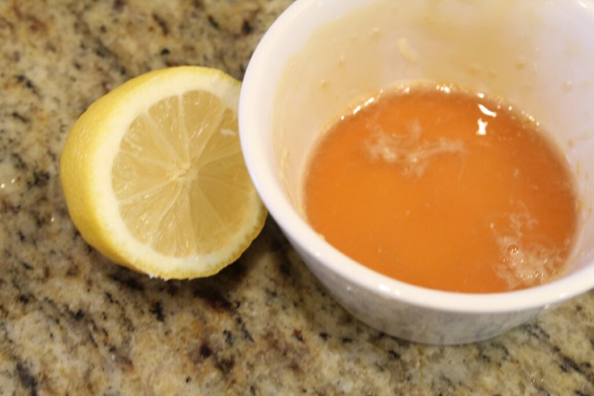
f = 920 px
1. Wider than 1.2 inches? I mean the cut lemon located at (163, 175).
Yes.
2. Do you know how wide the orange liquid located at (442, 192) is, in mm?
75 millimetres.
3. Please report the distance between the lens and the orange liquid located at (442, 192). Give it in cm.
25.4 centimetres.
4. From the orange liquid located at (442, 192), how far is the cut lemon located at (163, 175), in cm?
7.7 centimetres.
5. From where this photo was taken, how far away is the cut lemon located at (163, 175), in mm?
251 millimetres.
